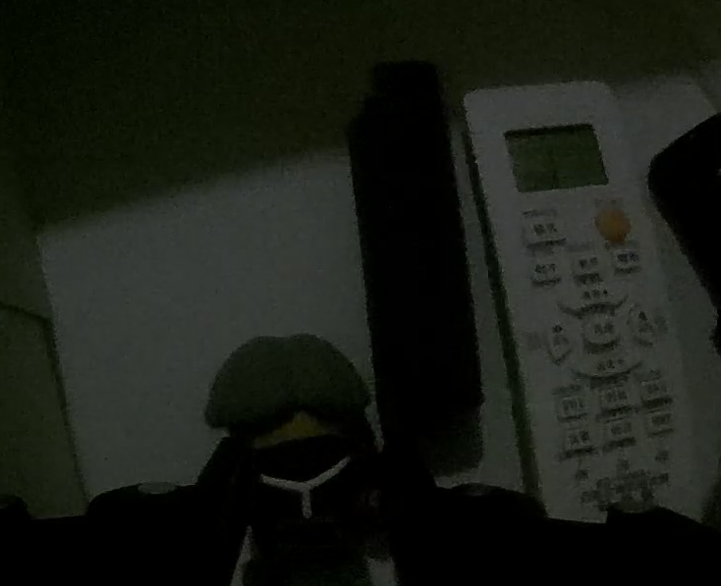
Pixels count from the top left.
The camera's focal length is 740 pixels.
I need the actual distance from pixel x=24, y=39 to pixel x=637, y=273, not the on-screen one. A rough figure will do.
=> 20 centimeters
I need the actual distance from pixel x=537, y=110 to pixel x=133, y=288, not the on-screen one. A rough figure will do.
=> 13 centimeters
I need the actual distance from pixel x=570, y=377 to pixel x=248, y=322, not the on-screen one. A rough figure will do.
=> 9 centimeters
Find the depth of pixel x=570, y=377. A rough figure will do.
=> 19 centimeters
How far does the camera sit from pixel x=637, y=273? A rough figure will do.
=> 20 centimeters
